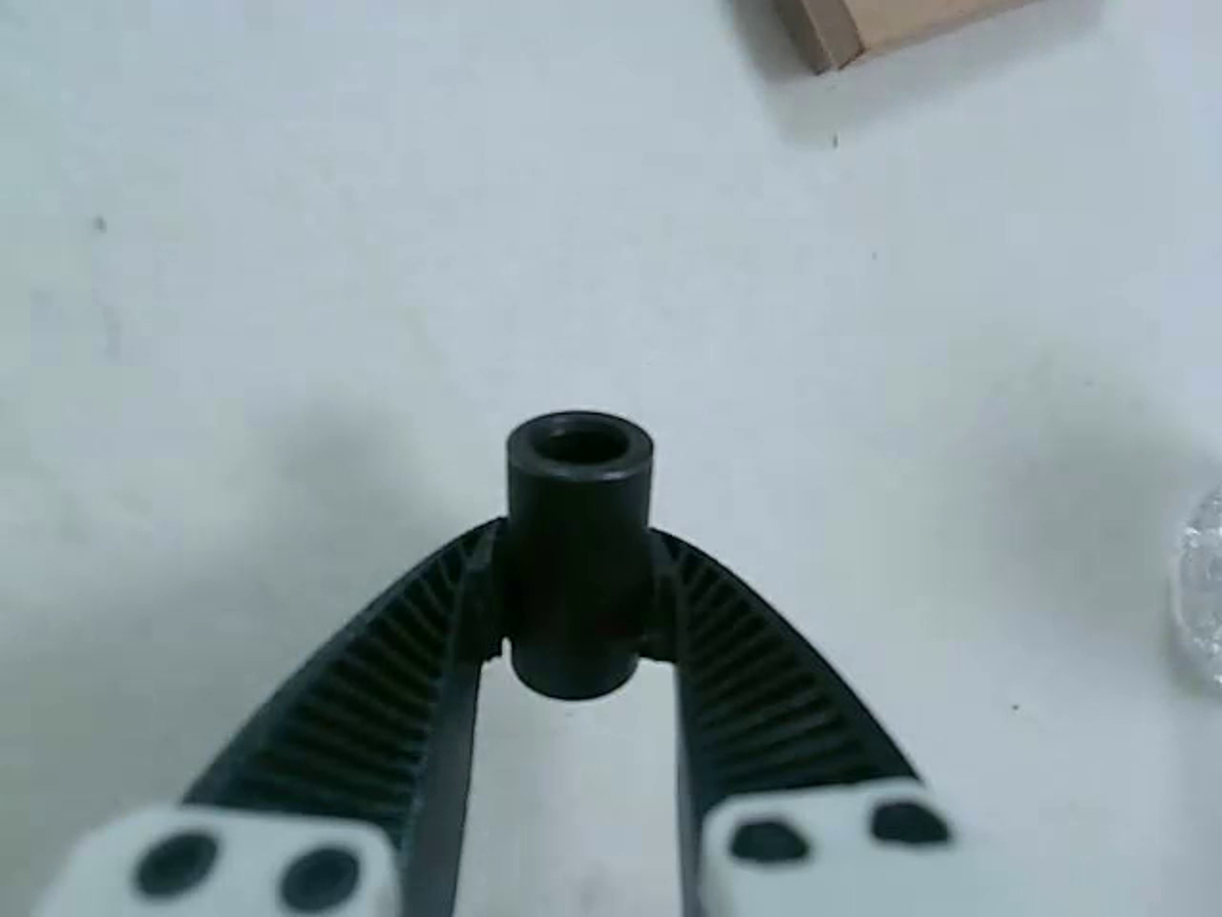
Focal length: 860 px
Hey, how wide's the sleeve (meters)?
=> For the sleeve, the width is 0.022 m.
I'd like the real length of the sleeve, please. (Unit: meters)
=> The object referred to as the sleeve is roughly 0.041 m long.
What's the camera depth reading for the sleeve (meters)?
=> Measured from the camera, the sleeve is 0.111 m away.
